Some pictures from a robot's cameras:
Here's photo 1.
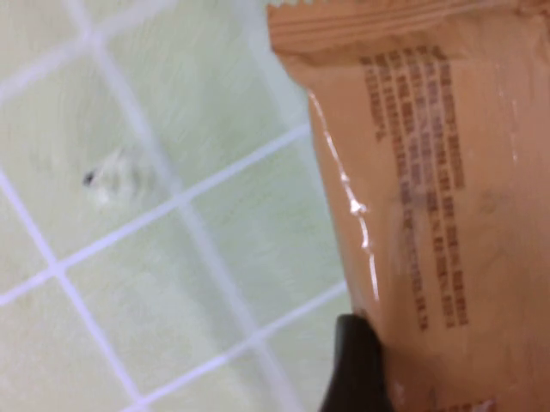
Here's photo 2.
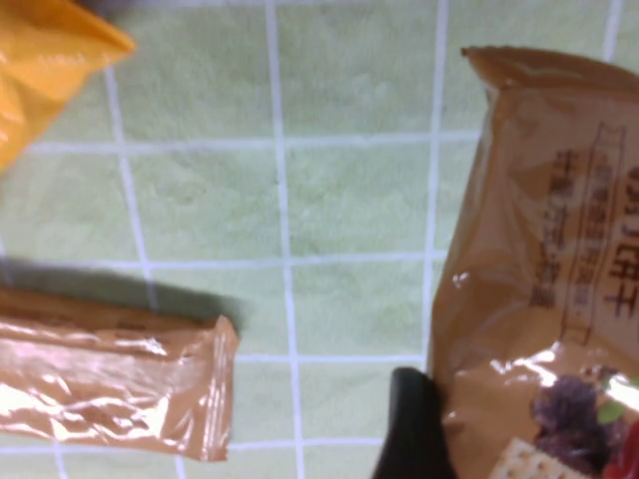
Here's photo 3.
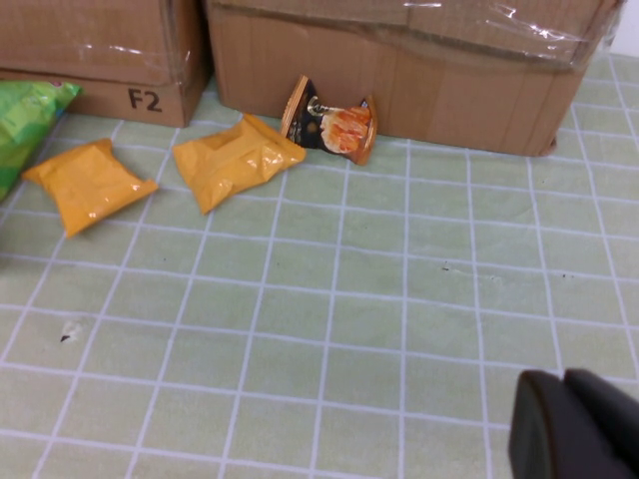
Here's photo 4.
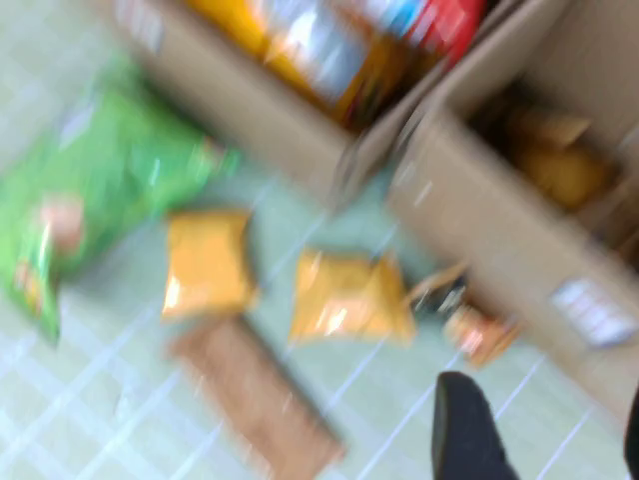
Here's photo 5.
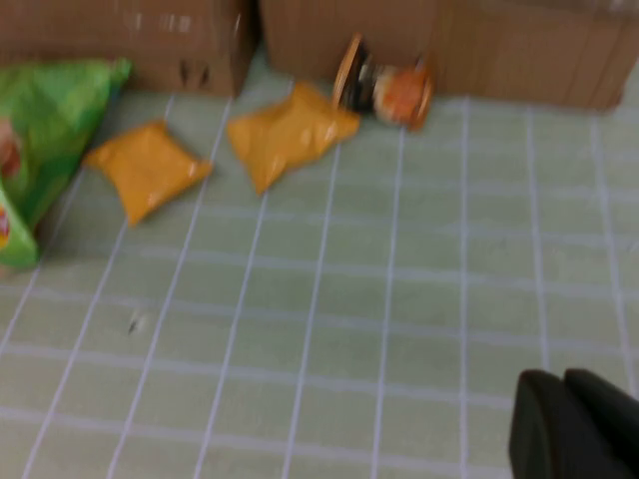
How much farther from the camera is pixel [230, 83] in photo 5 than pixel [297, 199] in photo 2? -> 28.7 cm
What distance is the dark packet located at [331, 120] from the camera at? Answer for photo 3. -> 47.8 cm
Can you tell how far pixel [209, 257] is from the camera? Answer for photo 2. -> 20.6 cm
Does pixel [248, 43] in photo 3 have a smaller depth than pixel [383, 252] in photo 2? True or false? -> False
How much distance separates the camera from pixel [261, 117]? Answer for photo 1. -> 15.2 cm
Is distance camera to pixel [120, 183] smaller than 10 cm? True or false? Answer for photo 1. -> False
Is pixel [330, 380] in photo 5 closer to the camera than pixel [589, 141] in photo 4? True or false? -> True
